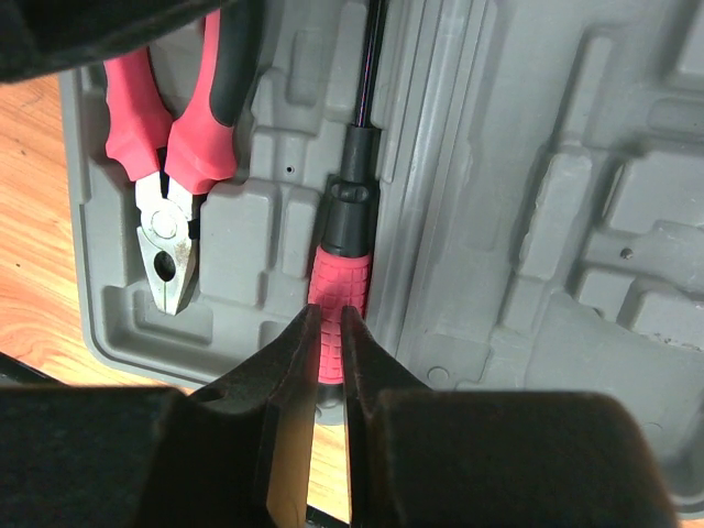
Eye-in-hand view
Does a leftward nudge carry the moulded grey case seen at <539, 255> away from the centre or toward the centre of the image?
Toward the centre.
Suppose the screwdriver seen at <343, 253> stays put and the pliers seen at <174, 160> gets nudged toward it. Seen from the camera, does the pliers seen at <174, 160> slide left or right?
Right.
If this photo were mirrored left to right, would the pliers seen at <174, 160> end up on the left half?
No.
